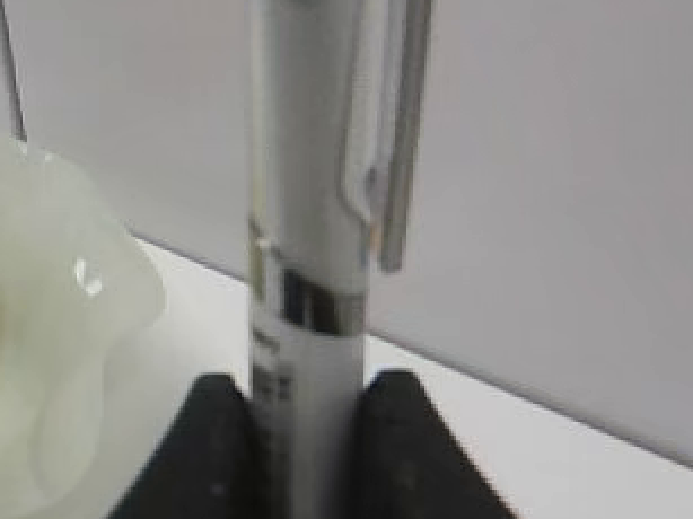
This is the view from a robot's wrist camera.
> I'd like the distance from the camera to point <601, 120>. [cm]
28.8
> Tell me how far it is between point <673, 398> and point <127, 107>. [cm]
20.4
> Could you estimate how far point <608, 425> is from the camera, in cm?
34.3
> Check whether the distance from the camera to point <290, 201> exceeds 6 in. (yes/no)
No
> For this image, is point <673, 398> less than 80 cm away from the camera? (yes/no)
Yes
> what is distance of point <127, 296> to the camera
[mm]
338
